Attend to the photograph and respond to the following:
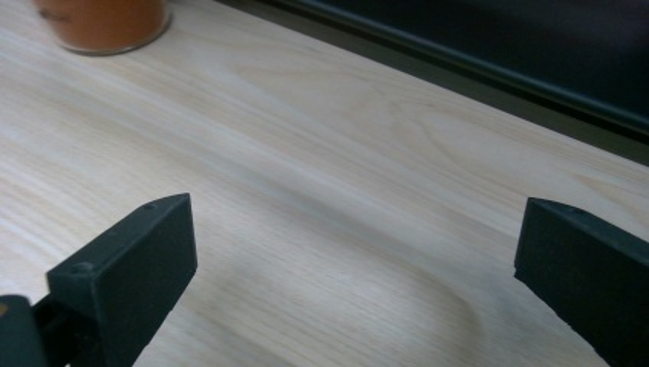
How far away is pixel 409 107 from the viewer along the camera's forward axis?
7.82 inches

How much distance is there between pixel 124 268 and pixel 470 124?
0.189 meters

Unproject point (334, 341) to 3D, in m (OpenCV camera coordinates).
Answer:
(0.004, 0.060, 0.126)

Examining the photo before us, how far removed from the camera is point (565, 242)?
0.079 m

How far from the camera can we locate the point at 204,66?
0.206m

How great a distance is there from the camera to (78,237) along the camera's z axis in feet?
0.461

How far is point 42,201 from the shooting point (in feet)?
0.488

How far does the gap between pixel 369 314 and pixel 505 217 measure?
84 mm

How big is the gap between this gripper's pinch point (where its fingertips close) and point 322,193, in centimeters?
5.0

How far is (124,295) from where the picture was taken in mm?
61

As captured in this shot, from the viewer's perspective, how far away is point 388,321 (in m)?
0.131

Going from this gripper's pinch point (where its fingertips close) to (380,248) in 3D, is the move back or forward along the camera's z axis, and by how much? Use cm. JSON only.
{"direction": "forward", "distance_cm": 3.6}

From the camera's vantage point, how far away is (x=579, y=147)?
0.190m

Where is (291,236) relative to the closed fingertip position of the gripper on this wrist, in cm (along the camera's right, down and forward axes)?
(-2.3, 1.7, 3.6)

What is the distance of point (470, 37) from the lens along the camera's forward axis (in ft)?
0.679

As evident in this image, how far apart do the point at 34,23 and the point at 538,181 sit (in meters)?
0.322

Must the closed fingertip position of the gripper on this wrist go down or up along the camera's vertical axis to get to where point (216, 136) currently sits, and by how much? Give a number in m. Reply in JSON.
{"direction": "up", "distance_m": 0.031}

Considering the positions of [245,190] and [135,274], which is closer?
[135,274]

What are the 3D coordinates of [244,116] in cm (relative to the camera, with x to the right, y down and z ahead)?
(-4.4, -3.7, 18.6)

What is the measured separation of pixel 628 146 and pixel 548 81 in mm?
60

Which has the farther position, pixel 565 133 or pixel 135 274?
pixel 565 133

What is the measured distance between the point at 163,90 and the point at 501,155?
19.5 cm

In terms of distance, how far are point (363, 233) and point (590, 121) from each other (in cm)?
16.1

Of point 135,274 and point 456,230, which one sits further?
point 456,230

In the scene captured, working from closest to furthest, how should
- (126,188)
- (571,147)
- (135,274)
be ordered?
(135,274), (126,188), (571,147)

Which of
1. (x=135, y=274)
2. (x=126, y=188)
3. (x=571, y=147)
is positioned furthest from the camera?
(x=571, y=147)

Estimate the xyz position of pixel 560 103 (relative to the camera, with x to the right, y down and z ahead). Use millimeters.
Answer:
(135, -46, 188)
